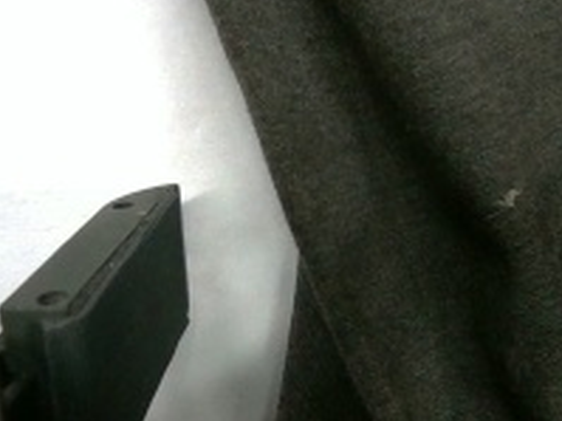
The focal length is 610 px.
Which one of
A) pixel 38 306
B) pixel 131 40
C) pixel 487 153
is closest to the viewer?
pixel 38 306

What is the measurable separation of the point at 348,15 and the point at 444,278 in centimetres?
4.4

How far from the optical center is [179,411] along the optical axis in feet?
0.361

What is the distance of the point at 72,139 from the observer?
0.109m

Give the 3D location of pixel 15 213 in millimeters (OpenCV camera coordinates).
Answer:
(-44, 0, 107)

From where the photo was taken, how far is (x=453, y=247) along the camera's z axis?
9.6cm

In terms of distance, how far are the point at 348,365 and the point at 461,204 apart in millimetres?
30

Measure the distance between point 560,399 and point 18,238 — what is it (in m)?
0.091

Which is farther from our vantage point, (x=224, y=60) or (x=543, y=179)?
(x=224, y=60)

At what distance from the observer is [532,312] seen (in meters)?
0.092

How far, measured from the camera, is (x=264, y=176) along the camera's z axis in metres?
0.114

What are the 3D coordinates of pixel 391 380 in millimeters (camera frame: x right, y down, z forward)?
(17, 26, 96)

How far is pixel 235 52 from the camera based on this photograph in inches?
3.59

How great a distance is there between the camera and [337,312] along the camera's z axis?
94 millimetres

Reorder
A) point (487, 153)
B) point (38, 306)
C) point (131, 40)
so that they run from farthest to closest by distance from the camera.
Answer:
point (131, 40) → point (487, 153) → point (38, 306)

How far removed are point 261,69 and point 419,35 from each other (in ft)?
0.079

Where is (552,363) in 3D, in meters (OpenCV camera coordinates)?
(0.042, 0.024, 0.092)

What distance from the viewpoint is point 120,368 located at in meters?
0.071

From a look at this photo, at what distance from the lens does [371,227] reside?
0.096 meters

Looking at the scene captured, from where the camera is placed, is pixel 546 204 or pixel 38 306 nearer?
pixel 38 306

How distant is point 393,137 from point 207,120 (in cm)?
3.6

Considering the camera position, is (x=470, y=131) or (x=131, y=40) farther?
(x=131, y=40)

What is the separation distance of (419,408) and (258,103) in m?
0.054
